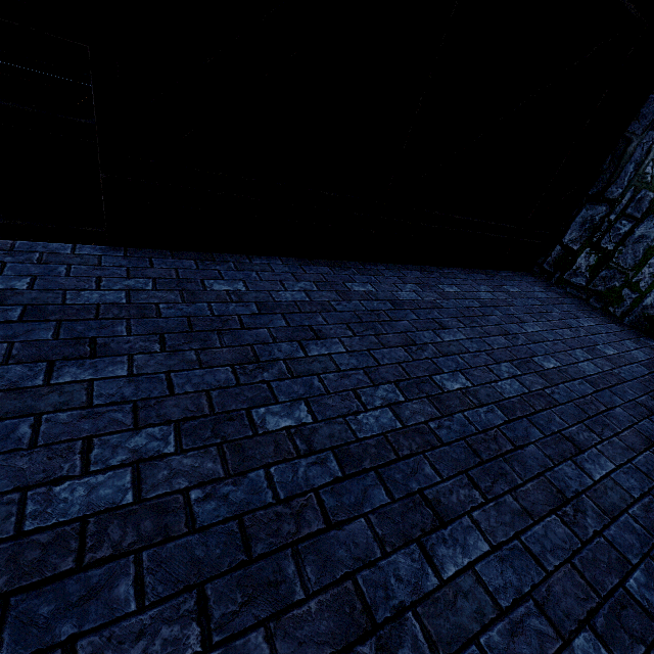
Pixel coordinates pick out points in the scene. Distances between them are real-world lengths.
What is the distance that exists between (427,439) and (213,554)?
136 cm

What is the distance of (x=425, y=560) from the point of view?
58.4 inches

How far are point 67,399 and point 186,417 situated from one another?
575 mm

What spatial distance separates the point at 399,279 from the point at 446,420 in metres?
2.31

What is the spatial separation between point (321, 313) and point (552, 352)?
2715mm

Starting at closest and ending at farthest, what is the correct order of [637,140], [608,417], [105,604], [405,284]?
[105,604]
[608,417]
[405,284]
[637,140]

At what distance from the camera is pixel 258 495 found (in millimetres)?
1515

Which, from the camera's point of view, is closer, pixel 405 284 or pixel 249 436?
pixel 249 436

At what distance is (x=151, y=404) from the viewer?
1.75 metres

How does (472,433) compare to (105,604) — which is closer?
(105,604)

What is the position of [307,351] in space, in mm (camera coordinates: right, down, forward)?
(-152, 183, 2488)

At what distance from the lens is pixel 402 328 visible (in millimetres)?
3180

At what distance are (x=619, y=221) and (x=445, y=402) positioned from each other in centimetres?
544

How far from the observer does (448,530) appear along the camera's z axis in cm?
163

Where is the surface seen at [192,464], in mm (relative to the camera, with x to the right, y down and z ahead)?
(-636, 651, 1548)

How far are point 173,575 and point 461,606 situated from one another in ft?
3.84

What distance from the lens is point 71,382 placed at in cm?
172

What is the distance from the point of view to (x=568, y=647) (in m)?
1.36

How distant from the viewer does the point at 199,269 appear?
3.04 m

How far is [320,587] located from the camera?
1.29 metres

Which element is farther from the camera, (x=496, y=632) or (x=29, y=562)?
(x=496, y=632)

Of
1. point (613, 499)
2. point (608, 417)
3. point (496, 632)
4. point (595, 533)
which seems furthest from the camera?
point (608, 417)

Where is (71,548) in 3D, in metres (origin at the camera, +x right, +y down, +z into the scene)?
(-0.92, 0.80, 1.18)
